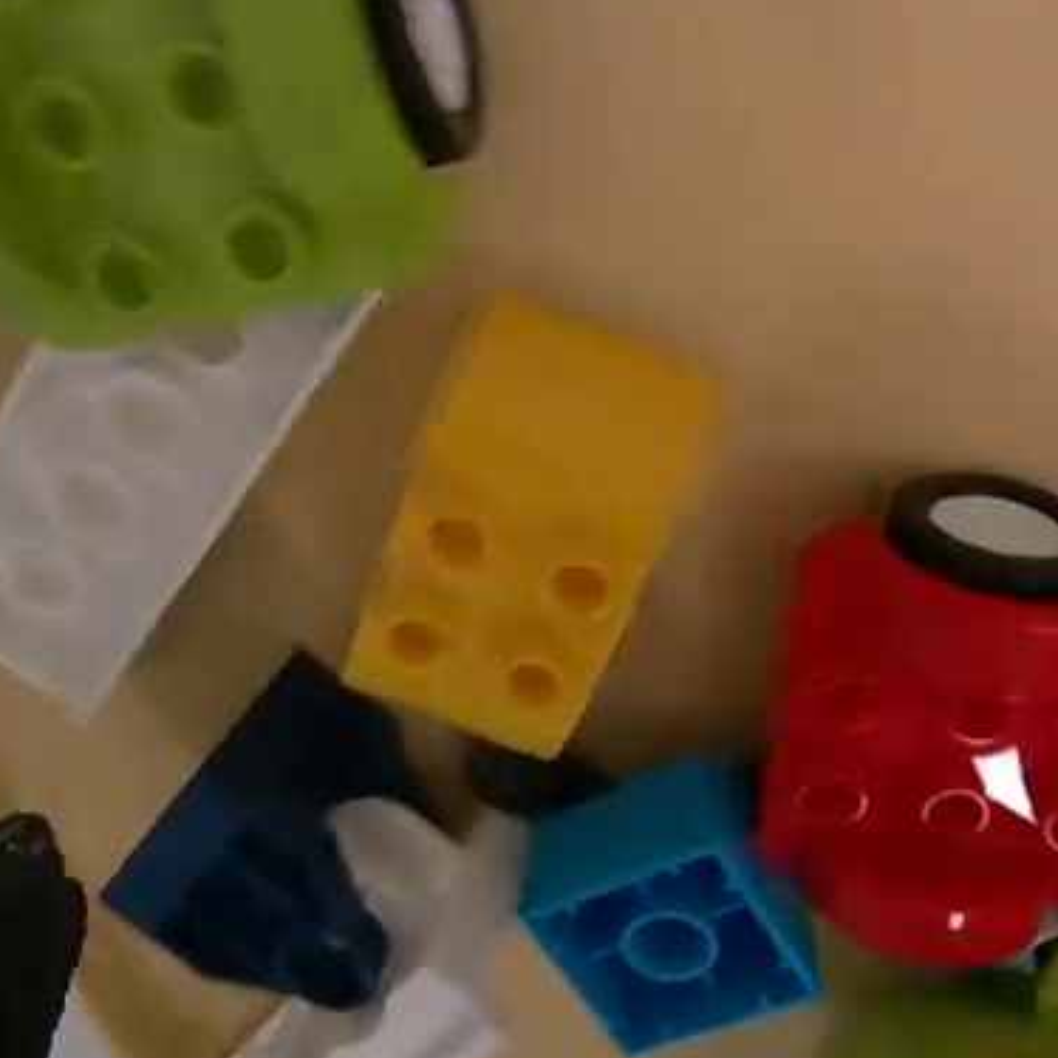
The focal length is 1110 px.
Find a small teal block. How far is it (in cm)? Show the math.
Pixel: (669, 909)
Endpoints: (607, 792), (718, 1031)
Size in the image = √((718 - 607)² + (1031 - 792)²) = 264 px
Actual size ≈ 3.7 cm
Distance from the camera = focal length · actual size / size in the image = 1110 · 3.7 / 264 = 15.6 cm
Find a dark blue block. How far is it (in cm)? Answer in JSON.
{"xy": [267, 841], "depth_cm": 14.8}
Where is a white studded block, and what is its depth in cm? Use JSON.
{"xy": [125, 485], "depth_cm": 15.0}
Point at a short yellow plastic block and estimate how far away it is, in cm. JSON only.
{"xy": [541, 502], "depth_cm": 13.5}
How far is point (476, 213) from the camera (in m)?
0.142
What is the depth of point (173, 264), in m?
0.119
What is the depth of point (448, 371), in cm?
15.1
